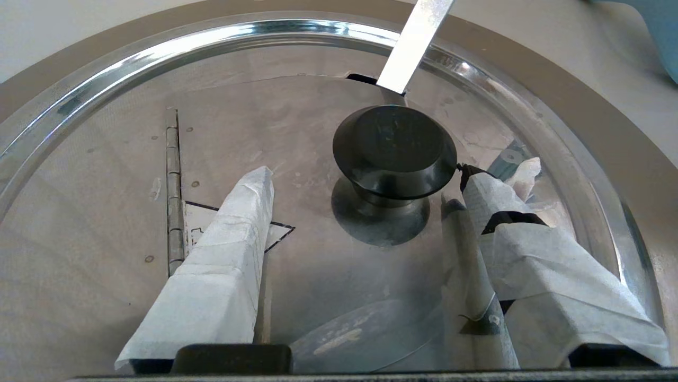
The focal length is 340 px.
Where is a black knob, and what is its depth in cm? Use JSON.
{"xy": [394, 150], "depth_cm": 11.4}
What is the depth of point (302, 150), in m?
0.145
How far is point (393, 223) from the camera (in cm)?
12.5
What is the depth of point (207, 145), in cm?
14.5
